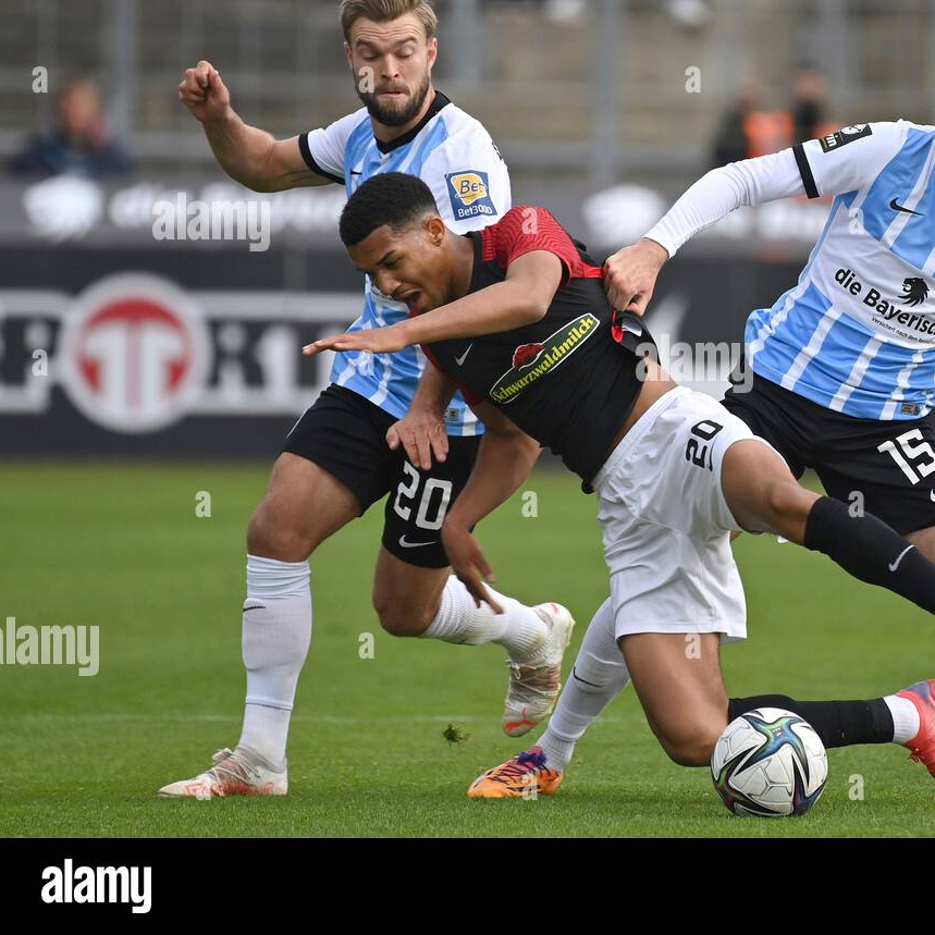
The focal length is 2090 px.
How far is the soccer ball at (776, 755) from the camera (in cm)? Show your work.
Edge pixels: (710, 763), (828, 763)
Actual size ≈ 31.0 cm
Size in the image = 828 - 710 = 118 px
Distance = focal length × actual size / size in the image = 2090 × 31.0 / 118 = 549.1 cm
